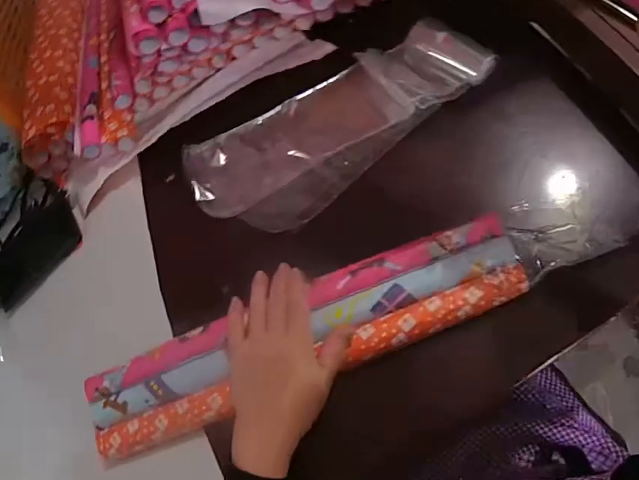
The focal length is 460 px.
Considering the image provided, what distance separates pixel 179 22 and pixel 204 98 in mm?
128

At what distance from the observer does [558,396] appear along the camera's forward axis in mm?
515

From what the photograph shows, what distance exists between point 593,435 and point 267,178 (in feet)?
1.622

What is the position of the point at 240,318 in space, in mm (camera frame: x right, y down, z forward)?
(-75, 69, 418)

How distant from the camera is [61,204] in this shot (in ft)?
1.823

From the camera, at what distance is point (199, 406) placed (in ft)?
1.324

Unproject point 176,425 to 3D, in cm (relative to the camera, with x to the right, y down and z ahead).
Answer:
(-14.6, 16.9, 40.5)

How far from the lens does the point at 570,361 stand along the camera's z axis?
3.547ft

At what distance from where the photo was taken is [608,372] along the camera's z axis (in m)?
1.013

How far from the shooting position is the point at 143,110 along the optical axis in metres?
0.583

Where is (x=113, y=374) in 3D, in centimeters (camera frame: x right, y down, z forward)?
(-22.2, 12.8, 43.3)

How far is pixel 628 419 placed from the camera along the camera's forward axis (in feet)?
3.150

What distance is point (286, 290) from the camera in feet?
1.386

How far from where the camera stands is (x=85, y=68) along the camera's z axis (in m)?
0.607

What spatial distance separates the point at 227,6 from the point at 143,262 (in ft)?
1.093

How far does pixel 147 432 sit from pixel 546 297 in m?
0.486
